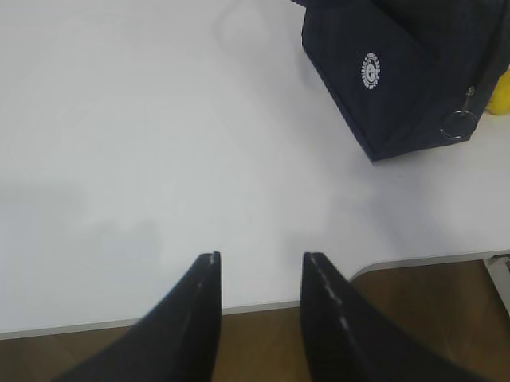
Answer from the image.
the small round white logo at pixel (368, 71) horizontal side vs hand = right
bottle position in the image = Not in frame
